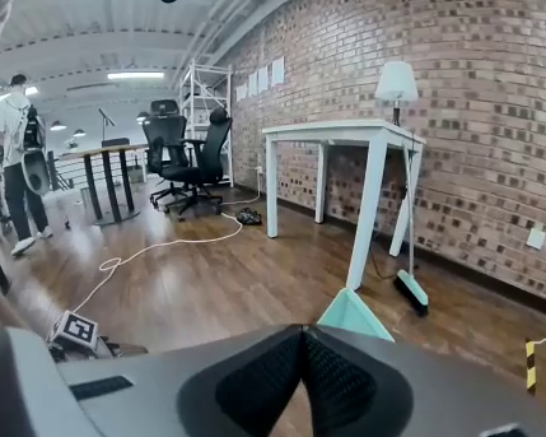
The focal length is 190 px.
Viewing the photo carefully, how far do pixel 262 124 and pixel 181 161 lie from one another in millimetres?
1030

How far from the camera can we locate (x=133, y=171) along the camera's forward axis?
13.973 ft

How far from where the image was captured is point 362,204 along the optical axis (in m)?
0.70

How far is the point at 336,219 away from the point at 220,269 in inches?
39.49

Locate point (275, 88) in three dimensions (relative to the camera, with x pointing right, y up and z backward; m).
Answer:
(-0.005, 1.394, -1.856)

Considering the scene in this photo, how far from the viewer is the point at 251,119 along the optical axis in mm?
2361

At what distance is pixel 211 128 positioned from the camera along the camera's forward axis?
6.706 ft

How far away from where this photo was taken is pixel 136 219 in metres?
1.80

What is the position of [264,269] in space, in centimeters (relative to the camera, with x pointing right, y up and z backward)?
(-5.2, -27.8, -103.3)

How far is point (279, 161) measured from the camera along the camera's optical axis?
6.694ft

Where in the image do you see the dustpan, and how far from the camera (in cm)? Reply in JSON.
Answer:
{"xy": [353, 314], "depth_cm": 50.7}

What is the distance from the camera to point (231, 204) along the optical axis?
223.8 cm

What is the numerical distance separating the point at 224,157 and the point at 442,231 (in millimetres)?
3095

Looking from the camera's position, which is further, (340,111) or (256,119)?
(256,119)

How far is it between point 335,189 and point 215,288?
3.776 ft

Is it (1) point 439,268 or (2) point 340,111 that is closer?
(1) point 439,268

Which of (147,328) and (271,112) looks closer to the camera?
(147,328)

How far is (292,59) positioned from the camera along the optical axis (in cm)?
157.2
